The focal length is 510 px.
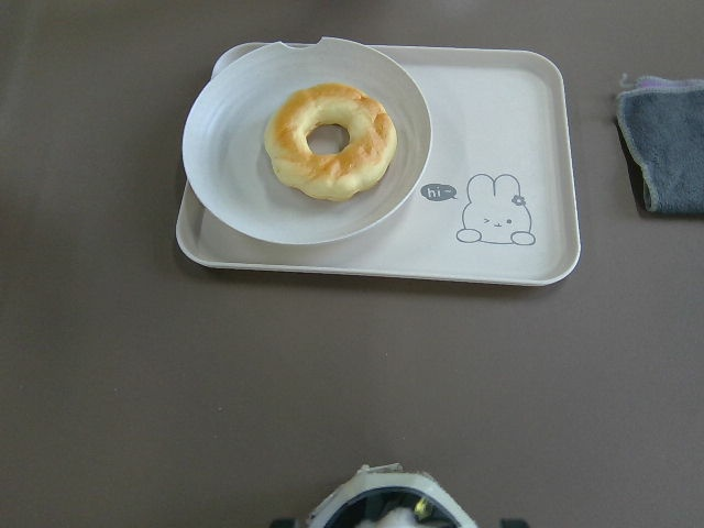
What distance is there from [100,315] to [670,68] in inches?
20.57

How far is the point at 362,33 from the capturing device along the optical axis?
0.481 m

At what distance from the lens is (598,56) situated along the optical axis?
460 millimetres

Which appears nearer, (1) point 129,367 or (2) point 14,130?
(1) point 129,367

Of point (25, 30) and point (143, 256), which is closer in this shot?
point (143, 256)

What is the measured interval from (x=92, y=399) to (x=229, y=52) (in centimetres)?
31.5

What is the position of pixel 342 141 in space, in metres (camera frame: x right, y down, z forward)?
(-0.009, -0.101, 0.426)

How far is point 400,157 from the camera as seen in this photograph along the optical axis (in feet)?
1.369

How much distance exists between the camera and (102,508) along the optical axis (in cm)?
33.0

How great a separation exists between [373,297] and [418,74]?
0.706 feet

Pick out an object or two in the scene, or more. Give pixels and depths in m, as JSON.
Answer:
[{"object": "cap", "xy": [385, 509], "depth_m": 0.165}]

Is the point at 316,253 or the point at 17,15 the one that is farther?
the point at 17,15

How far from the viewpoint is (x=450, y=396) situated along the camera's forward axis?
350mm

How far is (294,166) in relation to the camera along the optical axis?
0.390 metres

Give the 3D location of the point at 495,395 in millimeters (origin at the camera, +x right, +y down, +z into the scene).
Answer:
(98, 91, 349)

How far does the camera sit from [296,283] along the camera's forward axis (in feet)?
1.266

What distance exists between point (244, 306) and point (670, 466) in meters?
0.308

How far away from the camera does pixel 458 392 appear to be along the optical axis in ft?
1.152
